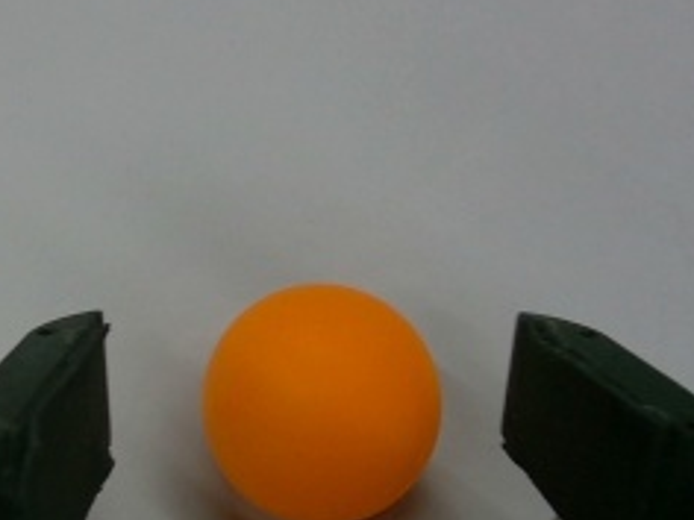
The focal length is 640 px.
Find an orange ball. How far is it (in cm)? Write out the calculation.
Position in the image: (324, 403)
Edges: (204, 405), (439, 405)
Size in the image = 439 - 204 = 235 px
Physical size ≈ 3.7 cm
Depth = focal length × physical size / size in the image = 640 × 3.7 / 235 = 10.1 cm
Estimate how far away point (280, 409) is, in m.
0.096
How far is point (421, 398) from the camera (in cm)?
9.6
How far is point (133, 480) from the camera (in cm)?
12.1
